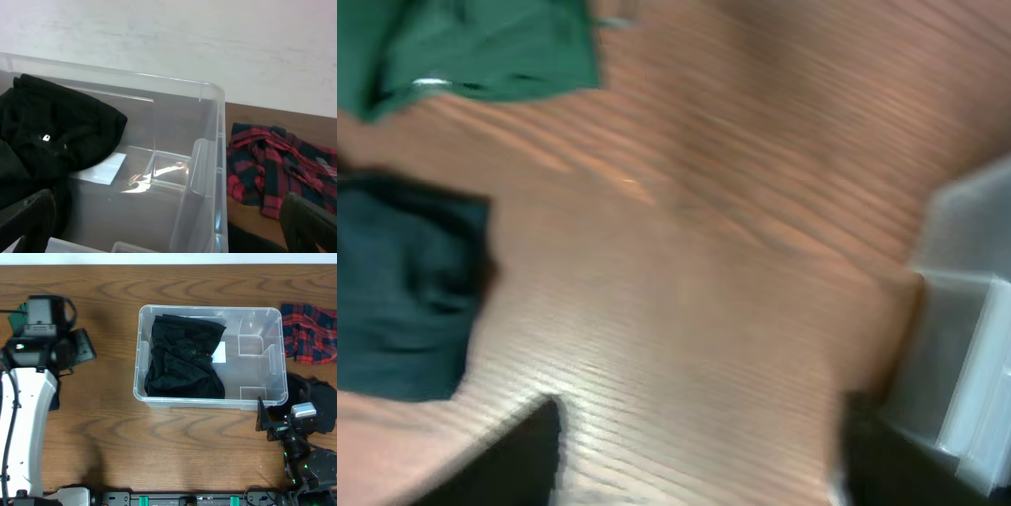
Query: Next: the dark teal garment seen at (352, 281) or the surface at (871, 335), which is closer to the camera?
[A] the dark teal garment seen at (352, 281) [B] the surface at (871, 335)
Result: [A] the dark teal garment seen at (352, 281)
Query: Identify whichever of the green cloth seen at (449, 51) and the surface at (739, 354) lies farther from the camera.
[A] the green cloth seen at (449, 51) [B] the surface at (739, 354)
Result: [B] the surface at (739, 354)
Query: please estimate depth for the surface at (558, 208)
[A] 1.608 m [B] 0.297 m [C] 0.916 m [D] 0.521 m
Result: [B] 0.297 m
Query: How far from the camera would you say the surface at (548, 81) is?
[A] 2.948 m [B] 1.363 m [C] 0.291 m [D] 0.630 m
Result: [C] 0.291 m
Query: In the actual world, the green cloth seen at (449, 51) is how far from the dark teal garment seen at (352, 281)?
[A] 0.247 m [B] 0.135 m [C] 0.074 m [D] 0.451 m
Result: [B] 0.135 m
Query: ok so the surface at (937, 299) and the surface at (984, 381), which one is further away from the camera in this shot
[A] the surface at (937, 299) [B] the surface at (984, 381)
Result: [A] the surface at (937, 299)
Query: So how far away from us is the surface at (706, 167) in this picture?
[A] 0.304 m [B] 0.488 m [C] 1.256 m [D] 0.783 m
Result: [A] 0.304 m
